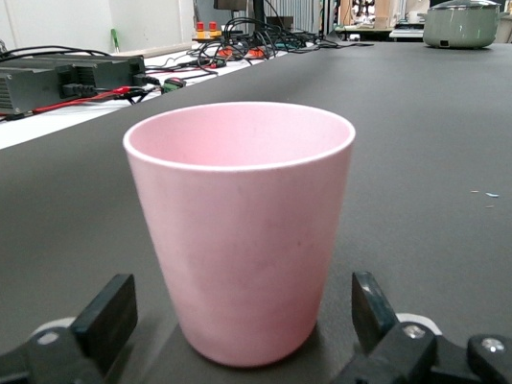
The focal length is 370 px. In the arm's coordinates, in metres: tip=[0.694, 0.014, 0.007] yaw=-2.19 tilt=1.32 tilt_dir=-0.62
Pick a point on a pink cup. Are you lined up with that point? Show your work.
Pink cup: pixel (240, 181)
Spot straight below the gripper: (246, 300)
Gap right in the picture: about 0.005 m
Gap up in the picture: about -0.049 m (measured parallel to the ground, though from here the point appears above the landing spot)
Picture right, in the arm's axes = (cos(yaw), sin(yaw)) = (cos(-2.19), sin(-2.19)) = (-0.580, -0.814)
Picture up, in the arm's axes = (-sin(yaw), cos(yaw)) = (0.814, -0.580)
Move = gap right * picture right + gap up * picture up = 0.005 * (-0.580, -0.814) + (-0.049) * (0.814, -0.580) = (-0.043, 0.024) m
New position = tip + move = (0.694, 0.014) + (-0.043, 0.024) = (0.651, 0.038) m
Distance to move = sqrt((-0.043)^2 + 0.024^2) = 0.049 m
Lined up (within 0.02 m)? 0.049 >= 0.02, so no
